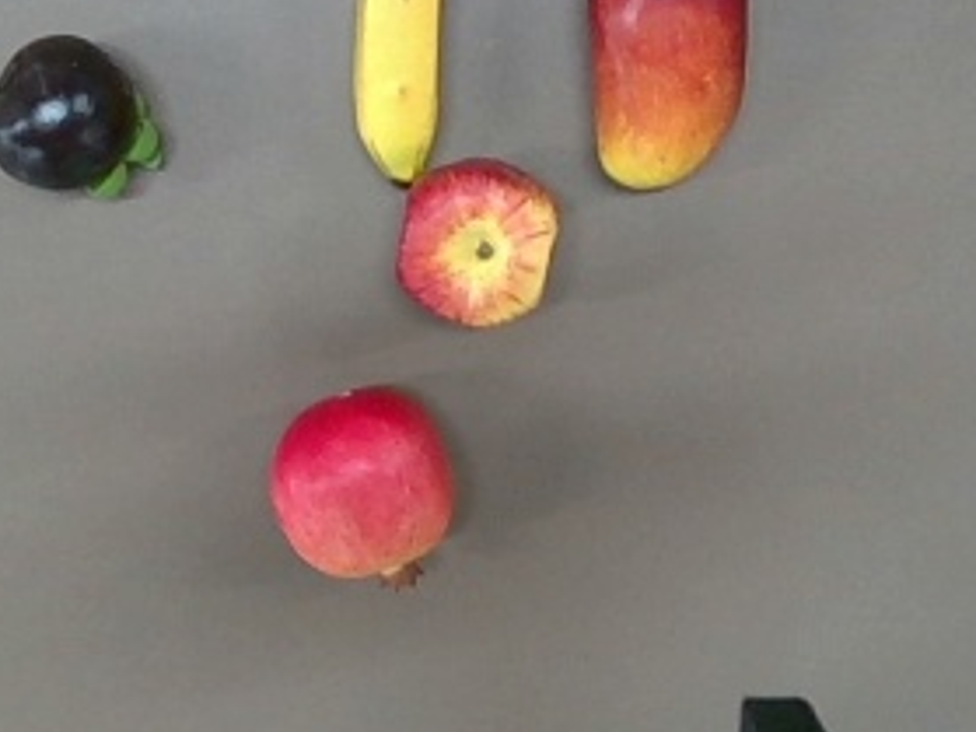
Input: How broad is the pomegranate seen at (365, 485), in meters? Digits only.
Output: 0.075
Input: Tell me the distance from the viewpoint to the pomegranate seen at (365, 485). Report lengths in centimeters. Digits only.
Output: 55.2
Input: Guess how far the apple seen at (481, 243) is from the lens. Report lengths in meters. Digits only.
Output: 0.533
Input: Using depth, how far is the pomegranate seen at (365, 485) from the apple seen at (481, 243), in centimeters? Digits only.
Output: 11.0
